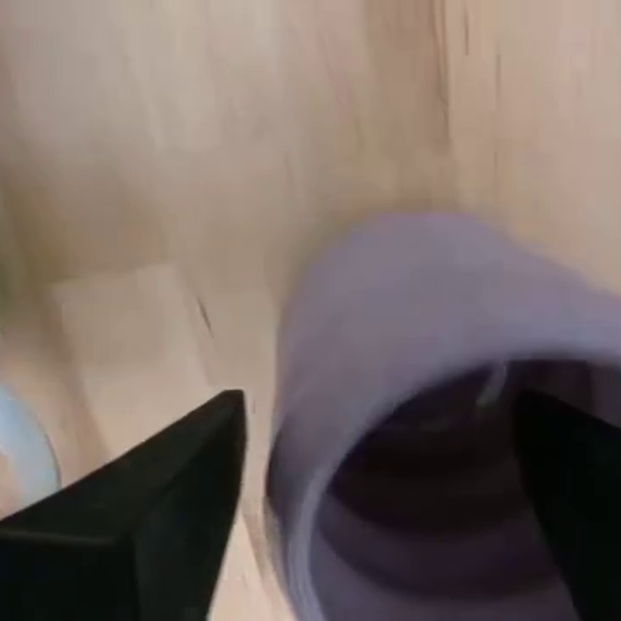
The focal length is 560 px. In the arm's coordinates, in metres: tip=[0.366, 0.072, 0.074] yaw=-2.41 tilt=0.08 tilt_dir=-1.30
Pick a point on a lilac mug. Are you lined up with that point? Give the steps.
Lilac mug: pixel (439, 319)
Where the gripper would land: (360, 303)
Gap right in the picture: about 0.004 m
Gap up in the picture: about 0.025 m (measured in the arm's xy plane; from this camera angle, the point appears below the landing spot)
Picture right, in the arm's axes = (cos(yaw), sin(yaw)) = (cos(-2.41), sin(-2.41)) = (-0.744, -0.668)
Picture up, in the arm's axes = (-sin(yaw), cos(yaw)) = (0.668, -0.744)
Move = gap right * picture right + gap up * picture up = 0.004 * (-0.744, -0.668) + 0.025 * (0.668, -0.744) = (0.014, -0.021) m
New position = tip + move = (0.366, 0.072) + (0.014, -0.021) = (0.380, 0.051) m
Distance to move = sqrt(0.014^2 + (-0.021)^2) = 0.025 m
Lined up (within 0.02 m)? 0.025 >= 0.02, so no
